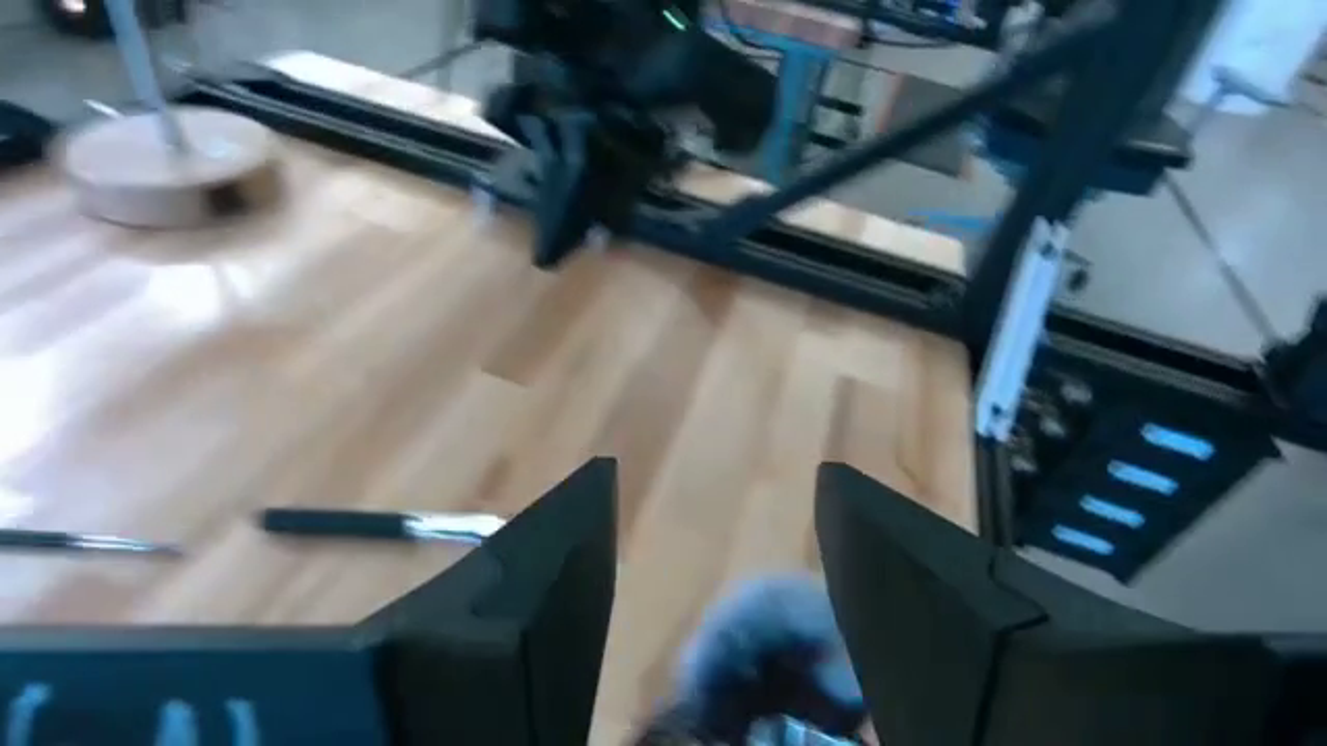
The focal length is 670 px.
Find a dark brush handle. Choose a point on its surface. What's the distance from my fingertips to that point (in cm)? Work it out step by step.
Where the fingertips would meet: at (730, 497), depth ≈ 11.0 cm
Dark brush handle: at (353, 525), depth ≈ 31.8 cm
Forward = object depth - fingertip depth = 31.8 - 11.0 = 20.8 cm
Right of the fingertips ≈ -16.0 cm
Down from the fingertips ≈ 5.0 cm
Distance = sqrt(forward^2 + right^2 + down^2) = sqrt(20.8^2 + (-16.0)^2 + 5.0^2) = 26.7 cm
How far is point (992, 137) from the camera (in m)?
0.441
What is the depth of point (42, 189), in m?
0.486
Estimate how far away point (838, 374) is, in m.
0.473
